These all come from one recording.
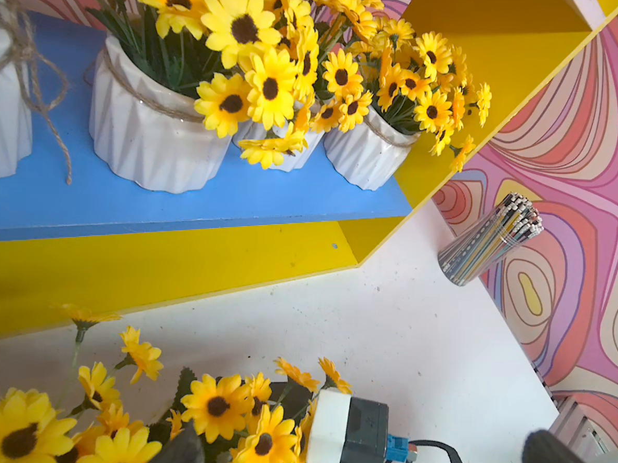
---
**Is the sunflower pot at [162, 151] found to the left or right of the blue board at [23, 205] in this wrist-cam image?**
Right

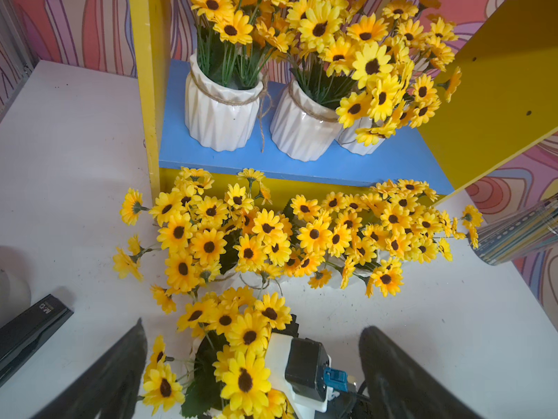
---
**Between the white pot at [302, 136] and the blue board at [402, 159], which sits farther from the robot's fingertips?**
The blue board

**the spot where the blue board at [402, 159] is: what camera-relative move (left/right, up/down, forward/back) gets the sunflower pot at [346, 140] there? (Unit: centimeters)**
12.1 cm right / 1.7 cm down / 5.5 cm forward

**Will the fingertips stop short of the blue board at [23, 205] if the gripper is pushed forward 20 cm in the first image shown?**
No

